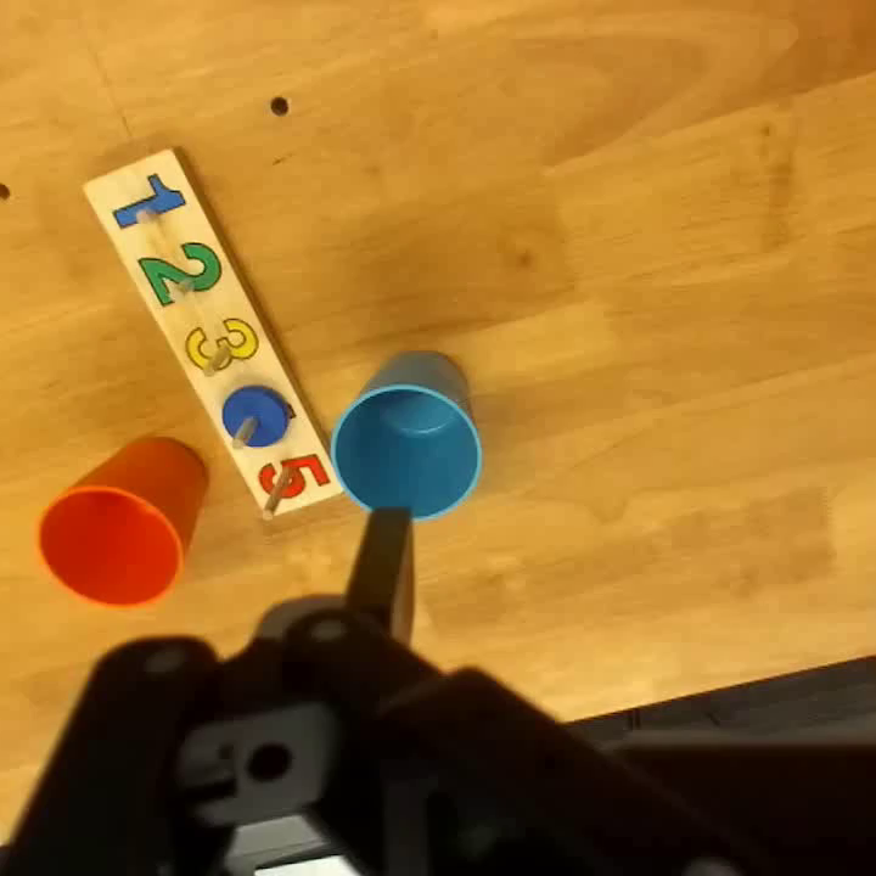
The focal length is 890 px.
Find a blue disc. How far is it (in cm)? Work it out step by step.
Location: (256, 403)
Endpoints: (225, 400), (285, 430)
Apparent size = √((285 - 225)² + (430 - 400)²) = 67 px
True size ≈ 3.7 cm
Distance = focal length × true size / apparent size = 890 × 3.7 / 67 = 49.1 cm
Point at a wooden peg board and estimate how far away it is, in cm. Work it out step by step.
Location: (141, 198)
Endpoints: (126, 166), (306, 505)
Apparent size = √((306 - 126)² + (505 - 166)²) = 384 px
True size ≈ 21.5 cm
Distance = focal length × true size / apparent size = 890 × 21.5 / 384 = 49.8 cm
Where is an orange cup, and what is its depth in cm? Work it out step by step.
Location: (114, 531)
Endpoints: (91, 471), (174, 578)
Apparent size = √((174 - 91)² + (578 - 471)²) = 135 px
True size ≈ 7.6 cm
Distance = focal length × true size / apparent size = 890 × 7.6 / 135 = 50.1 cm
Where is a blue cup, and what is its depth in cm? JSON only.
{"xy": [406, 439], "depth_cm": 53.6}
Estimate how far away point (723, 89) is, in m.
0.46
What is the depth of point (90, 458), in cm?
55.0
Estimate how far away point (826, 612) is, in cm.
60.1
